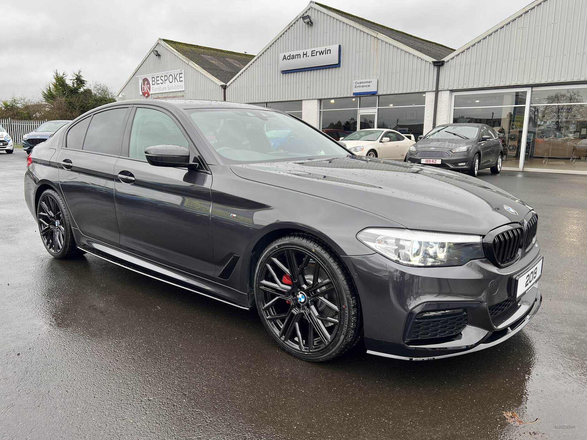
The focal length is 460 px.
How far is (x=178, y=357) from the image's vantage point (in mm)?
2830

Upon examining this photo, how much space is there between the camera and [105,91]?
5021 cm

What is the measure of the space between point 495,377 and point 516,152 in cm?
1667

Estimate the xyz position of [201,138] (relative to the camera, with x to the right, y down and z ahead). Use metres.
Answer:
(-0.66, -0.58, 3.25)

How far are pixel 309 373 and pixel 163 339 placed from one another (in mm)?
1074

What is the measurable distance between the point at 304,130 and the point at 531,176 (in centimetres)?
1303

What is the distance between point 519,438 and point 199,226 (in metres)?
2.18

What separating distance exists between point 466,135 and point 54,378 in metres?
13.1

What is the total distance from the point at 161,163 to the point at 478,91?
57.0 feet

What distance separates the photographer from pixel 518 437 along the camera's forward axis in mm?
2083

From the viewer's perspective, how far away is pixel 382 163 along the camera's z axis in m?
3.49

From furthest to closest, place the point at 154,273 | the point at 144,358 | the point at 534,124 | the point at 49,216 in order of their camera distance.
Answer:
the point at 534,124, the point at 49,216, the point at 154,273, the point at 144,358

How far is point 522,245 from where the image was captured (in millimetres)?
2647

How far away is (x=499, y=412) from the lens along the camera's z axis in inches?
89.6

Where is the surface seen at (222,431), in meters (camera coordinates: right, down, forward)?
(-0.33, 0.99, 2.14)

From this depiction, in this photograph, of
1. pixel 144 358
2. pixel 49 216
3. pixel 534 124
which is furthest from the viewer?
pixel 534 124

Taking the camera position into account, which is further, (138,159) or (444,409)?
(138,159)

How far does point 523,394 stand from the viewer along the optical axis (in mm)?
2426

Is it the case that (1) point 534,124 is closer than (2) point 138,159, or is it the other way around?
(2) point 138,159

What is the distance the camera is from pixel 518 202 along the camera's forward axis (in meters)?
3.02

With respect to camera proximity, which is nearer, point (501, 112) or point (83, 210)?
point (83, 210)

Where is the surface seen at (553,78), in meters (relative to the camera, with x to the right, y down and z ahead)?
(9.08, -4.92, 15.88)

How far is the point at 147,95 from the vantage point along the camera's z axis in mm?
30932
